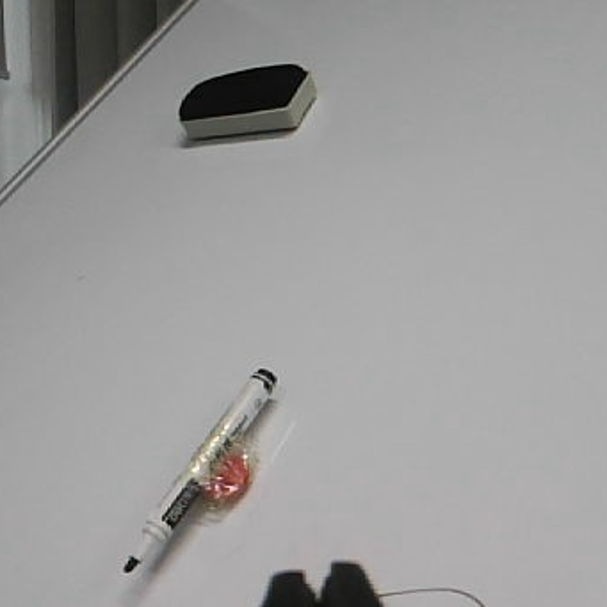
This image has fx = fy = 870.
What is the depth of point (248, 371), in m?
0.535
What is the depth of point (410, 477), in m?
0.440
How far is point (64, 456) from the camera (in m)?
0.546
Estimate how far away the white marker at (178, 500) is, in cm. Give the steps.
Physical size ≈ 13.2 cm
Endpoints: (129, 571), (268, 373)
Apparent size = √((268 - 129)² + (571 - 373)²) = 242 px
Distance = focal length · physical size / apparent size = 870 · 13.2 / 242 = 47.5 cm
